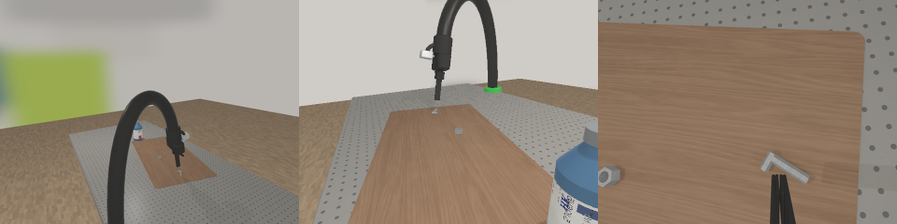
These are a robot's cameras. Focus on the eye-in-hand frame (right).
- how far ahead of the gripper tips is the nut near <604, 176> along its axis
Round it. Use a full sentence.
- For the fingertips to be even with the nut near <604, 176>, the arm must advance 7 centimeters.
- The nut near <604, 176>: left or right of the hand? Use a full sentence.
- With the gripper as reference, the nut near <604, 176> sits to the left.
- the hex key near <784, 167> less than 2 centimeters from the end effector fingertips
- No.
